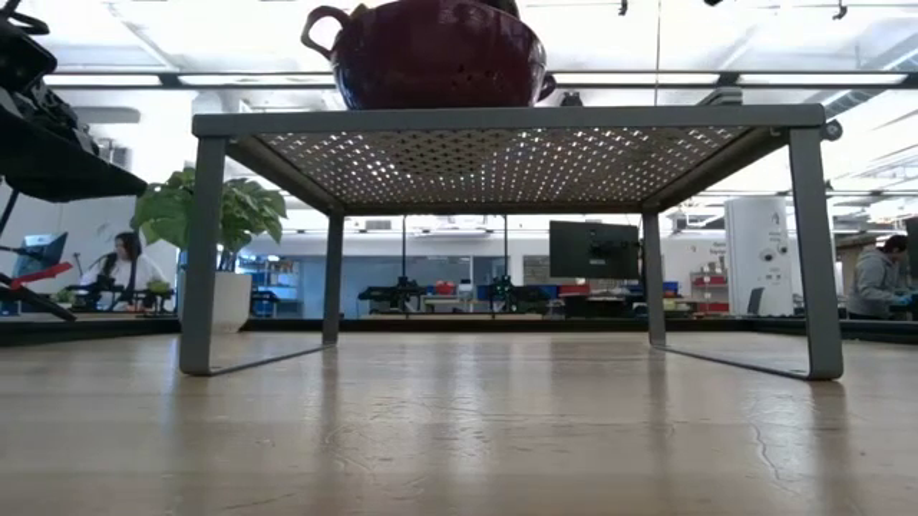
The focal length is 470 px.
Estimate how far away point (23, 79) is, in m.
0.346
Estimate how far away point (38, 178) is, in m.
0.297
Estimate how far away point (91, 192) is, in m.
0.368
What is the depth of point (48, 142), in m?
0.299
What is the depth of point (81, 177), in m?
0.307
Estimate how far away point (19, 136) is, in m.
0.293
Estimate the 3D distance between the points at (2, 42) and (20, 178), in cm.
9.8
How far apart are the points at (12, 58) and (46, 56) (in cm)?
2.3
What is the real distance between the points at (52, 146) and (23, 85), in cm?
10.0
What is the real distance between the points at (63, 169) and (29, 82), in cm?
11.1
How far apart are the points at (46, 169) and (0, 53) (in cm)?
9.7
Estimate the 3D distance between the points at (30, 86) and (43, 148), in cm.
11.4
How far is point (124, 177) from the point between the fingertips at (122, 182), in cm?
3.3
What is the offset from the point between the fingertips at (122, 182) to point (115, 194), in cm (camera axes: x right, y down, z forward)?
-2.4, 0.5, 2.5
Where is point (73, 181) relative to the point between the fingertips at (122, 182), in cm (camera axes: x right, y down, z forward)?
-0.8, 0.4, -3.4
